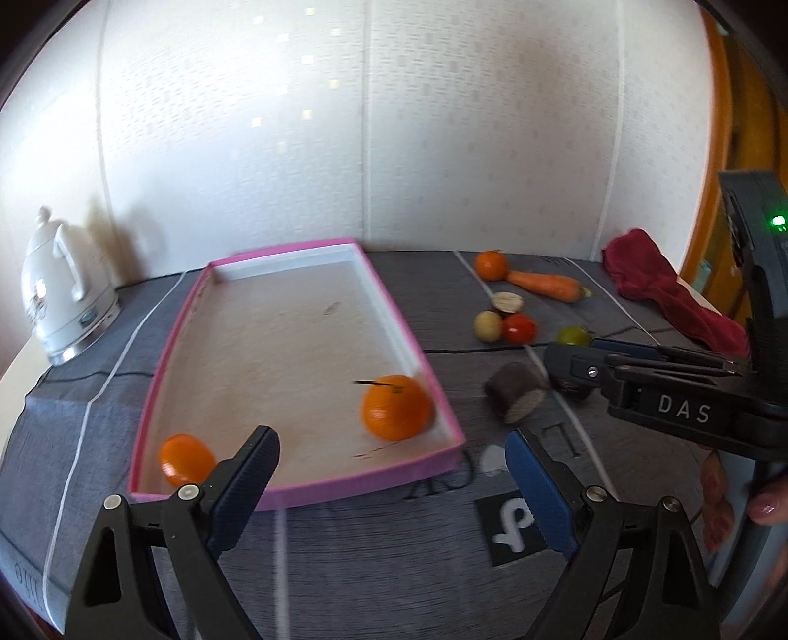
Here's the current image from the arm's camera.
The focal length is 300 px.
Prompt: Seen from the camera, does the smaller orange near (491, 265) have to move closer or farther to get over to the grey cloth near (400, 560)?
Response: Closer

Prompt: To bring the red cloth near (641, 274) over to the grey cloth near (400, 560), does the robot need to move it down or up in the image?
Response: Down

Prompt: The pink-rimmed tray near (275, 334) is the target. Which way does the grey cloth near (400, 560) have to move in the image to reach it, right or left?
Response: Left

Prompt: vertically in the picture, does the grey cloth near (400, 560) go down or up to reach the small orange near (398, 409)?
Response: Up

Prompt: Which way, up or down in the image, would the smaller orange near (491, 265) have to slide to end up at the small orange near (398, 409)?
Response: Down

